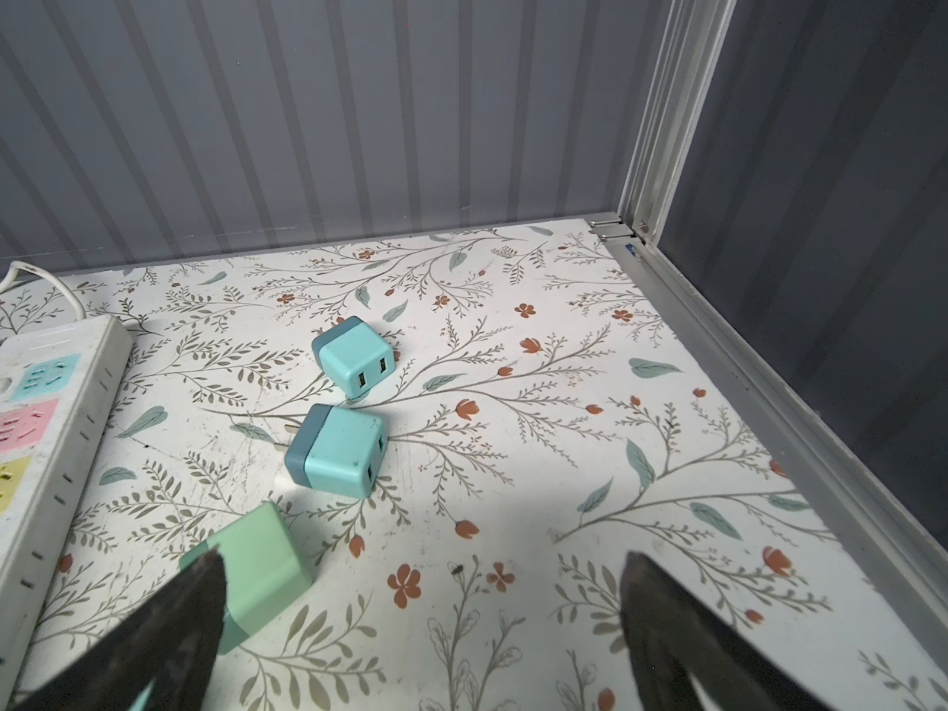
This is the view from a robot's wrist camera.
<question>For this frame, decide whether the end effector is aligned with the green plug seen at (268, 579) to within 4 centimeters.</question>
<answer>Nope</answer>
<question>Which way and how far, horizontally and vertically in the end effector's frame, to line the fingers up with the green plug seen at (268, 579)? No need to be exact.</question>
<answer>Move the gripper 7 centimeters to the left and 8 centimeters down.</answer>
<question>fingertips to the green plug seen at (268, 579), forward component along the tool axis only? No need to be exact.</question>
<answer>Still 5 centimeters.</answer>
